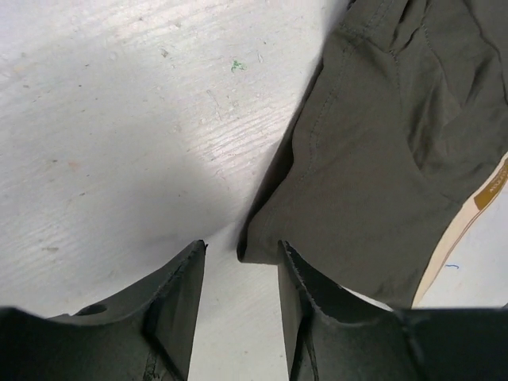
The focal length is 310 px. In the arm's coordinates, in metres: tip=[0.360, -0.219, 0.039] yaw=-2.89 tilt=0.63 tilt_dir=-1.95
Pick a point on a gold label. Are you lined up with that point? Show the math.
Gold label: at (490, 190)
Going straight down, the gripper lands at: (225, 223)
Offset right in the picture ≈ 0.250 m
Offset up in the picture ≈ -0.016 m (measured parallel to the ground, though from here the point appears above the landing spot)
Picture right, in the arm's axes = (cos(yaw), sin(yaw)) = (cos(-2.89), sin(-2.89)) = (-0.969, -0.249)
Picture up, in the arm's axes = (-sin(yaw), cos(yaw)) = (0.249, -0.969)
Move = offset right × picture right + offset up × picture up = 0.250 × (-0.969, -0.249) + (-0.016) × (0.249, -0.969) = (-0.246, -0.047) m
Target = tip + move = (0.360, -0.219) + (-0.246, -0.047) = (0.114, -0.266) m
Length of the move = √((-0.246)² + (-0.047)²) = 0.250 m
Lined up (within 0.02 m)? 0.250 ≥ 0.02, so no
